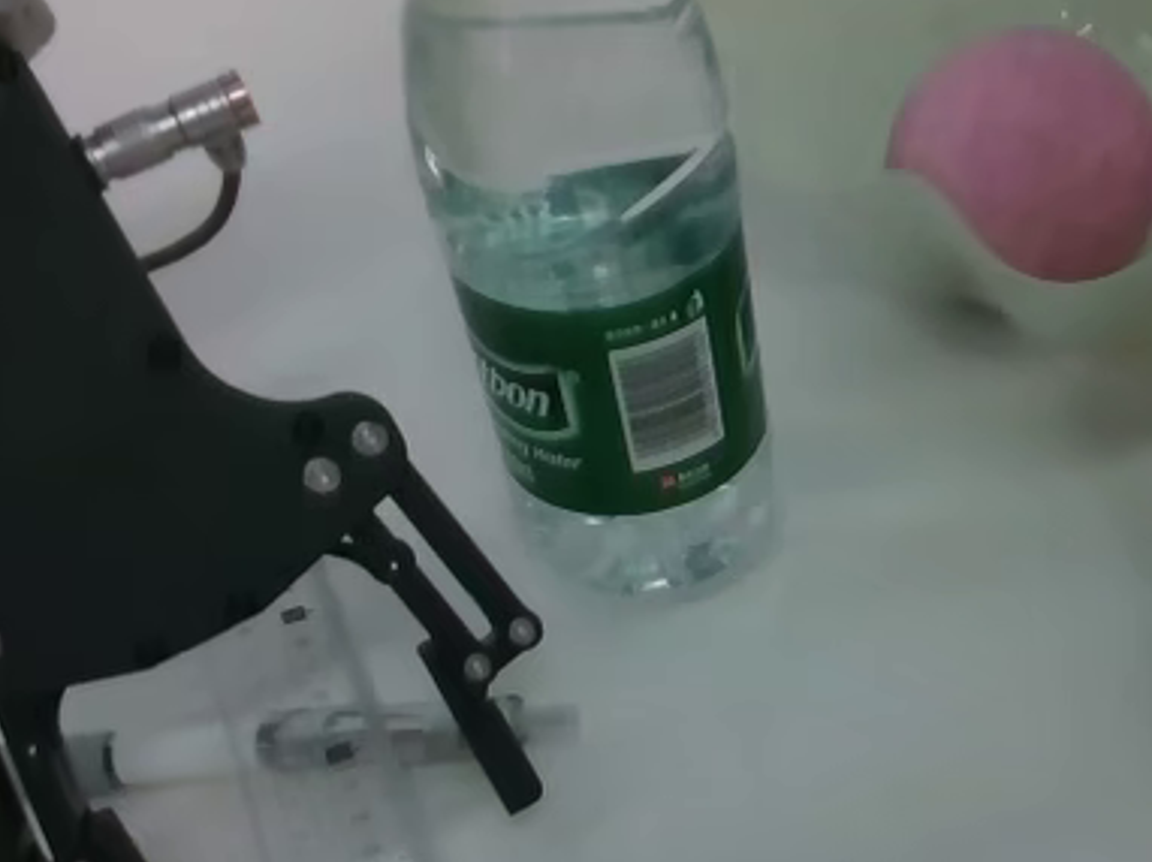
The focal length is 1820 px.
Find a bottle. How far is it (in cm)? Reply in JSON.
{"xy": [592, 281], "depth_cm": 34.1}
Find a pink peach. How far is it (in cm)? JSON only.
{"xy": [1026, 152], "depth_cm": 41.9}
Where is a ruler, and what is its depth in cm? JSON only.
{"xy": [351, 854], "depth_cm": 35.9}
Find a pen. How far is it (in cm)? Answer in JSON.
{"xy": [179, 761], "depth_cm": 38.0}
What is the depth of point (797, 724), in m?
0.382
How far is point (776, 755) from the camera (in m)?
0.377
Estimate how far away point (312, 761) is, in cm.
37.7
